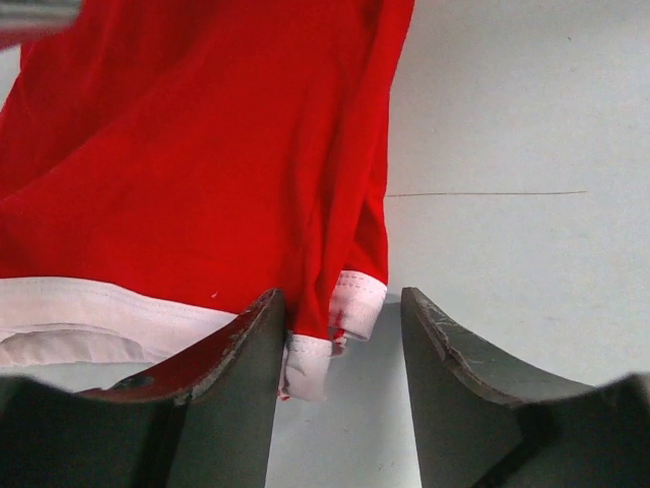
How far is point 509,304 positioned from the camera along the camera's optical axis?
0.467ft

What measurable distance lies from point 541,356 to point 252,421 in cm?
9.6

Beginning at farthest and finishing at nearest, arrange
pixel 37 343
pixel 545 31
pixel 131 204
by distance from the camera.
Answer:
pixel 37 343 > pixel 131 204 > pixel 545 31

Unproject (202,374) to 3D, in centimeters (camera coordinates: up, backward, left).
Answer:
(-2.3, -7.9, 2.2)

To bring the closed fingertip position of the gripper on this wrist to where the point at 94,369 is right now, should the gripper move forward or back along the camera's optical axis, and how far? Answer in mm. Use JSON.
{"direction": "forward", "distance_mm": 45}

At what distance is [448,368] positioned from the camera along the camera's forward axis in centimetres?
8.0

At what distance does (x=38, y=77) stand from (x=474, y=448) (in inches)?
8.47

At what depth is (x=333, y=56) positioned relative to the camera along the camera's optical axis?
15.3 centimetres

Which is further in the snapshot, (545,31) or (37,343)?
(37,343)

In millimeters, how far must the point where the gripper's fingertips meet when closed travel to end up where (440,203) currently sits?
48

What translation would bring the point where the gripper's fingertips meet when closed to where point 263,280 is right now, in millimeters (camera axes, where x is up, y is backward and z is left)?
(7, -6, 27)

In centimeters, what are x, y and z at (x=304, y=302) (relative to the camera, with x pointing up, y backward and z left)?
(-1.9, -14.2, 0.7)

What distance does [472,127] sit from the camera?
150mm

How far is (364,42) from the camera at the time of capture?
0.15m

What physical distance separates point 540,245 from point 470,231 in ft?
0.07

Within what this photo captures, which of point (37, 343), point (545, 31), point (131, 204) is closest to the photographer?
point (545, 31)

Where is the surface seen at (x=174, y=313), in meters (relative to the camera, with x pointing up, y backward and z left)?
(-0.025, -0.158, 0.053)

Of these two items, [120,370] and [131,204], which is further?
[120,370]

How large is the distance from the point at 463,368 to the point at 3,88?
0.842ft

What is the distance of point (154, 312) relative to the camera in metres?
0.16

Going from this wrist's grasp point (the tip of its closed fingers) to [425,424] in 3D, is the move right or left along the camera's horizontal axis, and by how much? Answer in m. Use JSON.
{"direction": "right", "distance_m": 0.018}

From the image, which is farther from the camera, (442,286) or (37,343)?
(37,343)

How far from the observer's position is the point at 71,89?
0.18 m

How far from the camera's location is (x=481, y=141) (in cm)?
14.8

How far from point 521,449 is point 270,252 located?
0.11 meters

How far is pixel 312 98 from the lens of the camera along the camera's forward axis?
0.504ft

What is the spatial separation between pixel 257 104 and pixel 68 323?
107mm
